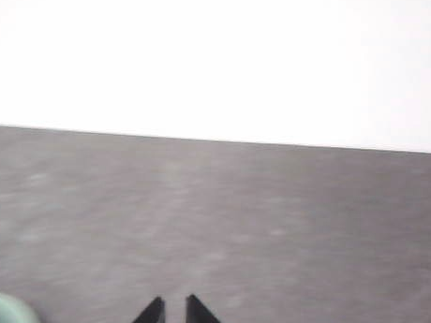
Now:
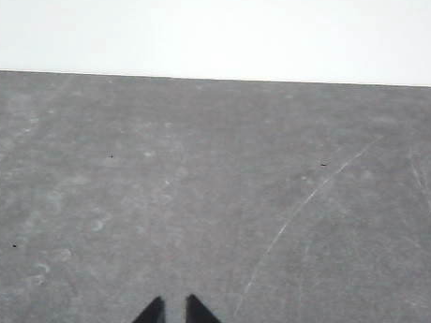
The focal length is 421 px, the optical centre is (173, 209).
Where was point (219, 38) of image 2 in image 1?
[348, 115]
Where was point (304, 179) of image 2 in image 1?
[424, 272]
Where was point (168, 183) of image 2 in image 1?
[294, 265]
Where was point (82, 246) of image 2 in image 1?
[225, 321]
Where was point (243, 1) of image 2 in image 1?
[374, 83]
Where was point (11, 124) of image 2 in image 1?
[164, 196]
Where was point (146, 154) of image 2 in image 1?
[275, 233]
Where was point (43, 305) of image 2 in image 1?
out of view
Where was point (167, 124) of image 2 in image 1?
[294, 201]
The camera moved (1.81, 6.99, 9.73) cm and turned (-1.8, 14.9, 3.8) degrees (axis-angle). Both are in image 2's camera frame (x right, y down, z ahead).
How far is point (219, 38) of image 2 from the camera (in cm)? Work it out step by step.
Same point in image 1: (348, 115)
Lens distortion: small
Corrected for the turn = (348, 115) rotated by (1.8, -14.9, -3.8) degrees = (224, 100)
Parallax in y = 100 - 38 = 62 px
Pixels from centre = 100 - 209 = -109 px
Depth = (focal length * move down - pixels from centre * move ahead) / parallax = (421 * 6.99 - (-109) * 9.73) / 62 = (2942.79 - (-1060.57)) / 62 = 4003.36 / 62 = 64.6 cm
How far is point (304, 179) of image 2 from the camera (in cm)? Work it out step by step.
Same point in image 1: (424, 272)
Lens distortion: small
Corrected for the turn = (424, 272) rotated by (1.8, -14.9, -3.8) degrees = (295, 241)
Parallax in y = 241 - 179 = 62 px
Pixels from centre = 241 - 209 = 32 px
Depth = (focal length * move down - pixels from centre * move ahead) / parallax = (421 * 6.99 - 32 * 9.73) / 62 = (2942.79 - 311.36) / 62 = 2631.43 / 62 = 42.4 cm
